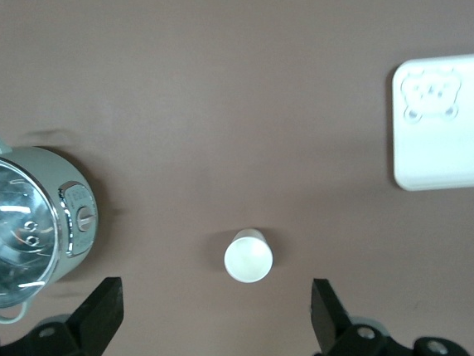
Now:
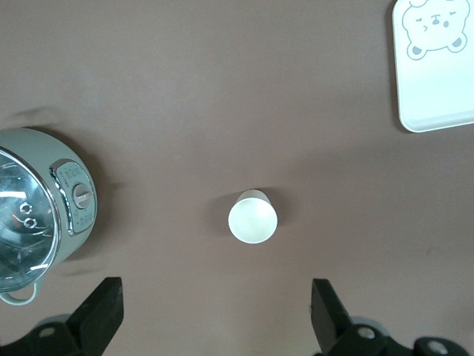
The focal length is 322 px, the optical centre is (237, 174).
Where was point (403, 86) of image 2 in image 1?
[399, 145]
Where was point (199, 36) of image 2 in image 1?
[214, 81]
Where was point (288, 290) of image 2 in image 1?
[276, 332]
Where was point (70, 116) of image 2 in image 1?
[84, 141]
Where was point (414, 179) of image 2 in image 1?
[406, 233]
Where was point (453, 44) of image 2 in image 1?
[446, 112]
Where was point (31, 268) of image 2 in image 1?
[25, 285]
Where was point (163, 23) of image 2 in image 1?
[183, 66]
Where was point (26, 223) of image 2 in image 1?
[28, 241]
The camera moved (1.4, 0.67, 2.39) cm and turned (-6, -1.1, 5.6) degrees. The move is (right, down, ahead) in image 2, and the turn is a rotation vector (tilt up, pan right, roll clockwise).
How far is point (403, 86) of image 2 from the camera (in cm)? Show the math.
In image 1: (399, 145)
Lens distortion: small
Without the rotation = (399, 145) rotated by (6, 1.1, -5.6) degrees = (404, 94)
Disparity in y = 94 - 86 = 8 px, too small to triangulate
Depth by eye ≈ 52.7 cm
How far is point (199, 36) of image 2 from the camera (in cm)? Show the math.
In image 1: (214, 81)
Lens distortion: small
Without the rotation = (214, 81) rotated by (6, 1.1, -5.6) degrees = (209, 46)
Disparity in x = 209 - 199 = 10 px
Pixels from centre = 209 - 237 = -28 px
Depth = (focal length × move right - pixels from centre × move ahead) / disparity = (322 × 1.4 - (-28) × 2.39) / 10 = (450.8 - (-66.92)) / 10 = 517.72 / 10 = 51.8 cm
